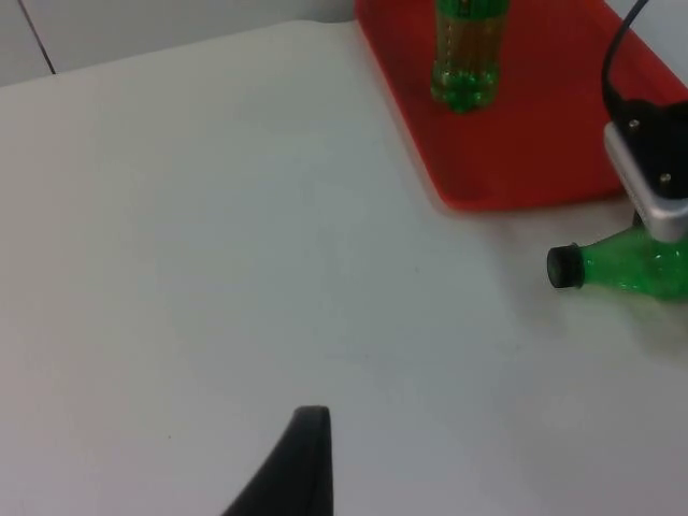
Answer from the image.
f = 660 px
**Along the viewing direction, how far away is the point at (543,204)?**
535 mm

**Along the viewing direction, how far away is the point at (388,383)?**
446 mm

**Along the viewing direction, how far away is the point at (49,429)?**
438 mm

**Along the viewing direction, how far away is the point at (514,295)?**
487 mm

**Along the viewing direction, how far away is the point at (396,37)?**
706 mm

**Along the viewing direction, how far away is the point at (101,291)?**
511 mm

